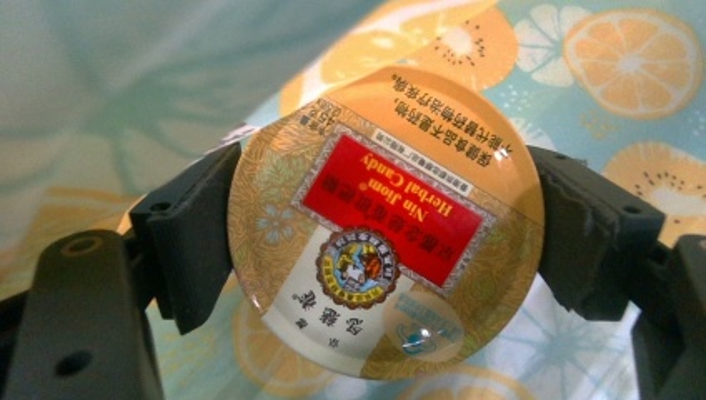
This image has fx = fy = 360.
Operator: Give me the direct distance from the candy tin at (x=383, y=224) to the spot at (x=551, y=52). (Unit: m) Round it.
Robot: 0.12 m.
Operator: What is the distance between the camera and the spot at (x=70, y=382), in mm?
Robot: 42 mm.
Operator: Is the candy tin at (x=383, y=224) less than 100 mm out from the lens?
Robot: Yes.
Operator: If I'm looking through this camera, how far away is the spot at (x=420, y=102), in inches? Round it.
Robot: 3 in.
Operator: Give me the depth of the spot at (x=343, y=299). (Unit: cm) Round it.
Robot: 7 cm.
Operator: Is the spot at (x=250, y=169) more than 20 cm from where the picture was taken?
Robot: No.
